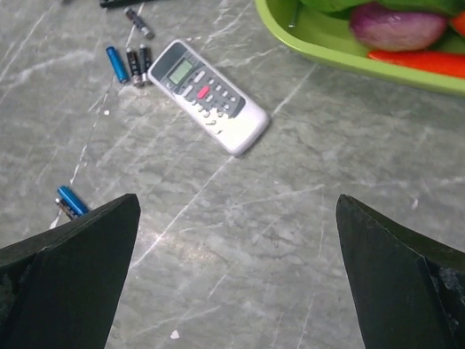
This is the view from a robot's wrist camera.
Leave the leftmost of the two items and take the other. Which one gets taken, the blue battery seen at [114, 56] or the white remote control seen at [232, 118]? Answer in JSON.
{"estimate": "the white remote control"}
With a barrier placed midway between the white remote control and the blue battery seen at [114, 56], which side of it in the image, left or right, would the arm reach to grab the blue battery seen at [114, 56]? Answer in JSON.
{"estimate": "left"}
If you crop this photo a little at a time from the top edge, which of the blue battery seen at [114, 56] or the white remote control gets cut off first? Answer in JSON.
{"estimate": "the blue battery"}
